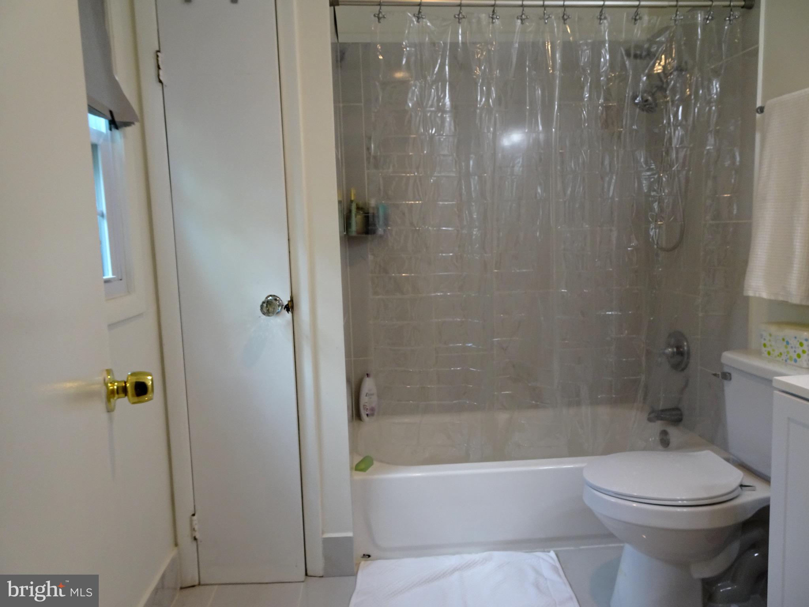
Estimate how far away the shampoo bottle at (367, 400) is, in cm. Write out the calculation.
Endpoints: (368, 373), (367, 420)
Real size ≈ 23.3 cm
Size in pixels = √((368 - 367)² + (420 - 373)²) = 47 px
Focal length ≈ 560 px
Depth = focal length × real size / size in pixels = 560 × 23.3 / 47 = 277.6 cm
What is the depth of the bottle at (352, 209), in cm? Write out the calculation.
Endpoints: (354, 189), (352, 236)
Real size ≈ 21.7 cm
Size in pixels = √((354 - 352)² + (236 - 189)²) = 47 px
Depth = focal length × real size / size in pixels = 560 × 21.7 / 47 = 258.6 cm
